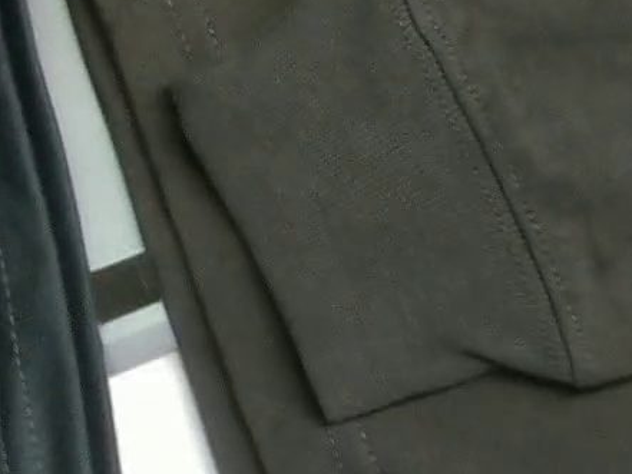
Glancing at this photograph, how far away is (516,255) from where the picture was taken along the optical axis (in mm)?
258

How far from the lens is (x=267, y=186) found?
0.865ft

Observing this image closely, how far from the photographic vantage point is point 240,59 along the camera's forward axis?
27.1 centimetres

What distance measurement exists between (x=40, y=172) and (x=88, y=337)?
0.03 metres

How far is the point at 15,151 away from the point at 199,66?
0.132 feet

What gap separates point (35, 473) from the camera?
245 millimetres

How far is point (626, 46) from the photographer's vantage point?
268 mm

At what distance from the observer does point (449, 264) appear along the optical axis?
0.26 meters

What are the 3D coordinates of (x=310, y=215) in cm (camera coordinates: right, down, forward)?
(-0.1, -0.4, 26.1)

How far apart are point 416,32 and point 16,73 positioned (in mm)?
80

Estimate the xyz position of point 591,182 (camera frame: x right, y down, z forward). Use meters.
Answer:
(0.056, -0.011, 0.261)

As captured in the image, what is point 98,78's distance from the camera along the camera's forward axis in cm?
27.4

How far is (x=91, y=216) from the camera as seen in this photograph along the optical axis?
26.8cm

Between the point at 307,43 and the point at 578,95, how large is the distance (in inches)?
2.24

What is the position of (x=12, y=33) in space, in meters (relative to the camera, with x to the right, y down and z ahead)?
(-0.059, -0.040, 0.268)

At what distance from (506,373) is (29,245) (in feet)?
0.31

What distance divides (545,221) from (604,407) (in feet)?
0.13

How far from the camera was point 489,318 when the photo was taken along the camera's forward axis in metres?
0.26
